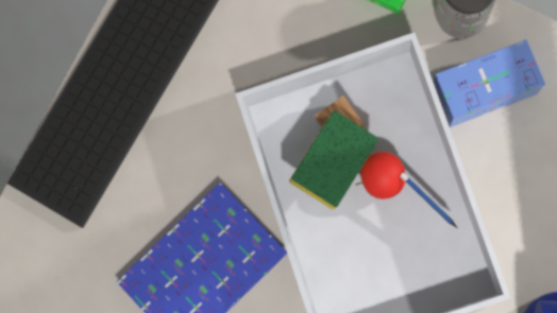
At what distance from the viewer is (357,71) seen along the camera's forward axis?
1419mm

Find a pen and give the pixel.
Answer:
(427,200)

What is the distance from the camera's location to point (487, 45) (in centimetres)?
140.8

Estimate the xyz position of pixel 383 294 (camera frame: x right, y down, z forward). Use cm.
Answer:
(14.6, 19.3, 137.1)

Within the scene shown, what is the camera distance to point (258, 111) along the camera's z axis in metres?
1.426

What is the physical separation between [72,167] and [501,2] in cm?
66.2

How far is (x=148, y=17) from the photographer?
145.1 centimetres

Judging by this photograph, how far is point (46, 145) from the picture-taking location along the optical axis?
1.436 m

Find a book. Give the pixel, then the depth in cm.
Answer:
(201,267), 138.5 cm

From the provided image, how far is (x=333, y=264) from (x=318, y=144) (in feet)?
0.592

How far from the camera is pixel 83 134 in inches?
56.41

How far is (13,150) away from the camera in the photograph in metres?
2.389

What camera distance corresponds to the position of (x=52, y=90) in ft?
7.874

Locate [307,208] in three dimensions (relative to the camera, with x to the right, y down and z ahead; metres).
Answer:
(0.041, 0.074, 1.399)
